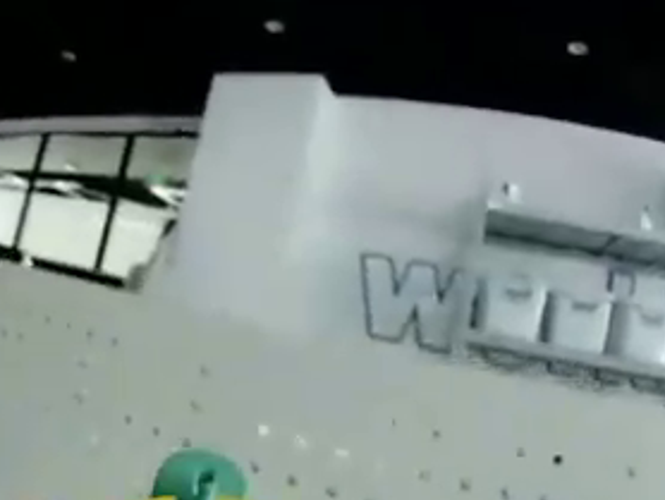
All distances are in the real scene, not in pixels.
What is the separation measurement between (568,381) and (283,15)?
2407 mm

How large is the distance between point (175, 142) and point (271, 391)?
3.753 meters

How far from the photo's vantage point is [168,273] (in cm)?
263.6

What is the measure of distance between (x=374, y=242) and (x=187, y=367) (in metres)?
2.521

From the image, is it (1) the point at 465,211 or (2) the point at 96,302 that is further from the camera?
(1) the point at 465,211

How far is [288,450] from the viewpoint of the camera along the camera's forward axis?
29.5 centimetres

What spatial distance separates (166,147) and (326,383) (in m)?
3.799

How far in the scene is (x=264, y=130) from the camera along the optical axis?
285.8cm

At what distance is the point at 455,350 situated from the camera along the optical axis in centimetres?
204.9

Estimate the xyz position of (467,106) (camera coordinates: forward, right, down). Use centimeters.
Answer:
(287.3, 83.6, -83.1)

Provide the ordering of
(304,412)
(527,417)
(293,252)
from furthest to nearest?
(293,252), (304,412), (527,417)

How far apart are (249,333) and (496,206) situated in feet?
6.538

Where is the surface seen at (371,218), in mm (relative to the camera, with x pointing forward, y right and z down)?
(2848, 225, -172)

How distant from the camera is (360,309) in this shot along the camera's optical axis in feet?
9.063

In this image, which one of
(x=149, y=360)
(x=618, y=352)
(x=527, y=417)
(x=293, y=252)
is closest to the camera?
(x=527, y=417)

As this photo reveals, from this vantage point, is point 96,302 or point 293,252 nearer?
point 96,302

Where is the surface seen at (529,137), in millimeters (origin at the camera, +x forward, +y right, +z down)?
(2731, 1166, -628)

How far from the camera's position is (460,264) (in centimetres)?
269.2

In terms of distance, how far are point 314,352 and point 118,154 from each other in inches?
158.95

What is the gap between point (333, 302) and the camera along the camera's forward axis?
2799mm

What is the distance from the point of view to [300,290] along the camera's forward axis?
2819 mm

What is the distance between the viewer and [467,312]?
2.058m

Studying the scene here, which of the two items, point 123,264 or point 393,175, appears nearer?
point 393,175
